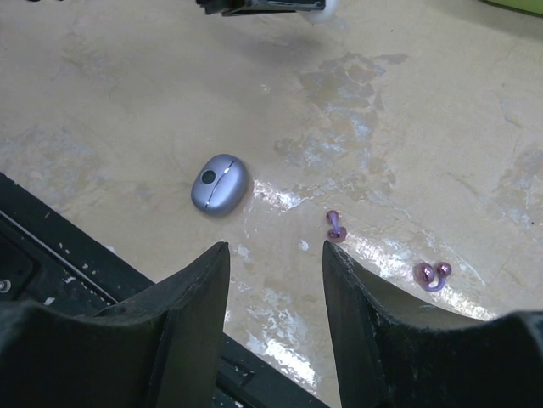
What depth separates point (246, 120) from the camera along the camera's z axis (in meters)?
0.36

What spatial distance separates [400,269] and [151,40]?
0.39 meters

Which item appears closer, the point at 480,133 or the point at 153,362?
the point at 153,362

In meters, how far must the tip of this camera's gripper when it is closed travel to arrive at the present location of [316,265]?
0.17

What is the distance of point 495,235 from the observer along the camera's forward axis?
294 mm

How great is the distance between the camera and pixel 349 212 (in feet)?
1.05

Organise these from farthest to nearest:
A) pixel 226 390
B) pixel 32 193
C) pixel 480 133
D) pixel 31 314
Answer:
1. pixel 32 193
2. pixel 480 133
3. pixel 226 390
4. pixel 31 314

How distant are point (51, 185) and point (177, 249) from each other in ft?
0.59

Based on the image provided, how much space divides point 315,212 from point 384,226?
0.07 metres

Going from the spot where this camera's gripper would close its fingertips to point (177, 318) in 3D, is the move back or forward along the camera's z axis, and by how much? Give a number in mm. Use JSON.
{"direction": "back", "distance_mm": 76}

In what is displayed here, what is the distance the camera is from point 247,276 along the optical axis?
31.9 cm

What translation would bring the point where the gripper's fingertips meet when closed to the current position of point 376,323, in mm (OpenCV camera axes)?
(22, 6, -80)

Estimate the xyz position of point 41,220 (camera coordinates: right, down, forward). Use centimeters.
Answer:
(-26.6, 1.3, 37.0)

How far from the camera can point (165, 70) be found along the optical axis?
39.7 cm

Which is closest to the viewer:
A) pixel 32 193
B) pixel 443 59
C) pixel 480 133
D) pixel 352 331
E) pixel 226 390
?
pixel 352 331

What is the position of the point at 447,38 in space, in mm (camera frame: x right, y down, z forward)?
(180, -181, 351)

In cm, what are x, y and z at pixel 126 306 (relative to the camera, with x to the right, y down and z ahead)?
(-3.6, 2.3, 7.8)

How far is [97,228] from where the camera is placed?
14.05 inches

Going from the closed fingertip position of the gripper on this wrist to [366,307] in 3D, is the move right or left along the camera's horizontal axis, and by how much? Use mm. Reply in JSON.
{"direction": "right", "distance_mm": 22}

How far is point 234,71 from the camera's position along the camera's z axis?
0.38 m

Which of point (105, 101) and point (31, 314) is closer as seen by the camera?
point (31, 314)

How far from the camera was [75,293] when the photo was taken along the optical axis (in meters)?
0.34

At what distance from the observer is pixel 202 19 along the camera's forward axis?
40.9 cm

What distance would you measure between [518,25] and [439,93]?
0.369 feet

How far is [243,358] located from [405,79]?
12.57 inches

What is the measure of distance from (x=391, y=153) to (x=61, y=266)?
361 millimetres

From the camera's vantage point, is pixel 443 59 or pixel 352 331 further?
pixel 443 59
